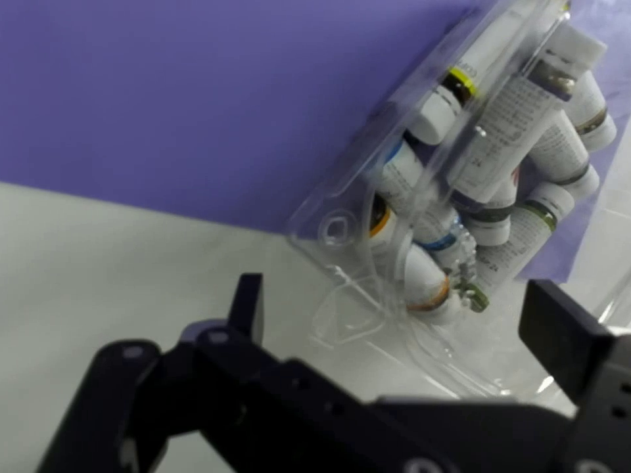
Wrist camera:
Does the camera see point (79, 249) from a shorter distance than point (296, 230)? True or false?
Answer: True.
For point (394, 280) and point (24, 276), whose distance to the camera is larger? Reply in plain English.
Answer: Point (394, 280) lies farther out.
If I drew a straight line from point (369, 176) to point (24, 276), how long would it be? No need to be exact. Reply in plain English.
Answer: Best guess: 6 inches.
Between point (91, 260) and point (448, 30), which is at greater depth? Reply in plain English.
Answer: My answer is point (448, 30).
